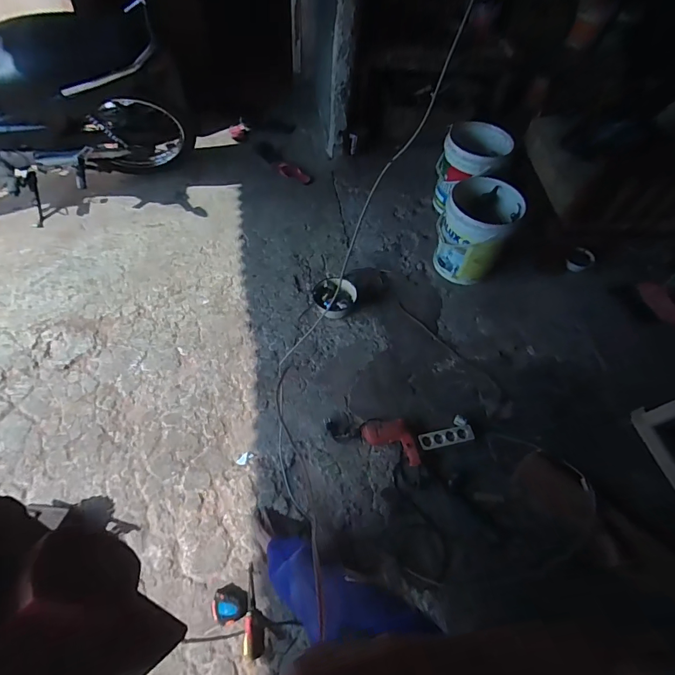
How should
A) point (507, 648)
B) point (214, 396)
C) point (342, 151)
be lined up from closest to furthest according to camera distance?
point (507, 648), point (214, 396), point (342, 151)

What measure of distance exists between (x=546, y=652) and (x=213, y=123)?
115.42 inches

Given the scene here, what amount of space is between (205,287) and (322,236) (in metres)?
0.597

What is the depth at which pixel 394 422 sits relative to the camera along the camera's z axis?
1.419m

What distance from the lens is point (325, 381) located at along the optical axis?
158.2 centimetres

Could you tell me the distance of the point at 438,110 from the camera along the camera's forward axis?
229.5cm

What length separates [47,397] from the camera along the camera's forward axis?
147.3cm

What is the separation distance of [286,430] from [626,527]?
1110 mm

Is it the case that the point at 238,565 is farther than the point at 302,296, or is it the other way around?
the point at 302,296

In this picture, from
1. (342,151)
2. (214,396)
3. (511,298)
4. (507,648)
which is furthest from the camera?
(342,151)

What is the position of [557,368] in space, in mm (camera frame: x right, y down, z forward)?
(860, 121, 1604)

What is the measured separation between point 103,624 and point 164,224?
1.971 metres

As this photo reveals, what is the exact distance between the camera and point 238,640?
112.7 cm

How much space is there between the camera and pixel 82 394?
4.895 ft

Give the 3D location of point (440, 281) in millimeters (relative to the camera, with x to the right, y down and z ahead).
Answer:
(467, -255, 1859)

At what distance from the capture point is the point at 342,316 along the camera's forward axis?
1.737m

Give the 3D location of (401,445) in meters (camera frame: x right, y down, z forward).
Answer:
(0.218, 0.367, 1.401)

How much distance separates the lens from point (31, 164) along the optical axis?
71.85 inches

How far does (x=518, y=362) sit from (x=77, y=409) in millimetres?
1683

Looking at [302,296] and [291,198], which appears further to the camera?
[291,198]

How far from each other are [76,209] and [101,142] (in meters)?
0.342

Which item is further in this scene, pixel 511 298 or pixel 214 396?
pixel 511 298

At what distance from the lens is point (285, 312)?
5.714 ft
